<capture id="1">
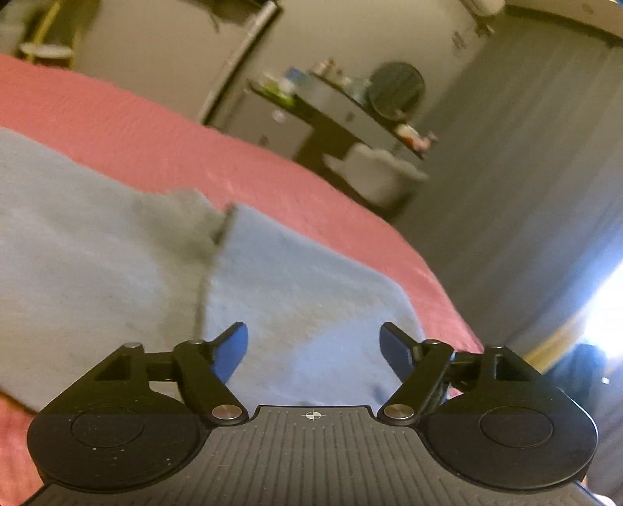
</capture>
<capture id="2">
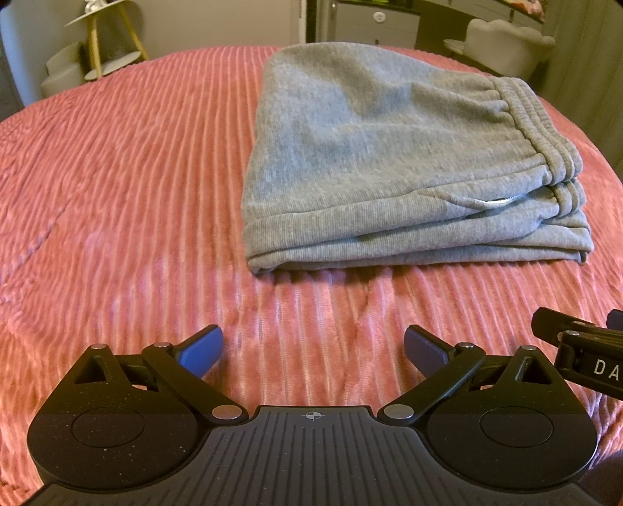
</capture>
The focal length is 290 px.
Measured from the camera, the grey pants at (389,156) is 193 millimetres away.
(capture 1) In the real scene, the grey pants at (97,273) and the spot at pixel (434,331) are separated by 435 millimetres, point to point.
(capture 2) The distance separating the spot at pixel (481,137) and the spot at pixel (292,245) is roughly 183 millimetres.
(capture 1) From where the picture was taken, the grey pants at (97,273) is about 169 millimetres away.
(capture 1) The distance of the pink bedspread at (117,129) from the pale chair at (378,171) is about 1300 millimetres.
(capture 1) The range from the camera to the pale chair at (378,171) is 1433 millimetres.
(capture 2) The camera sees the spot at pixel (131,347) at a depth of 148 millimetres.
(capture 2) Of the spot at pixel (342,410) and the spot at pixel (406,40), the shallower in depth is the spot at pixel (342,410).
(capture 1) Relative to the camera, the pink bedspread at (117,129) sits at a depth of 319 millimetres.
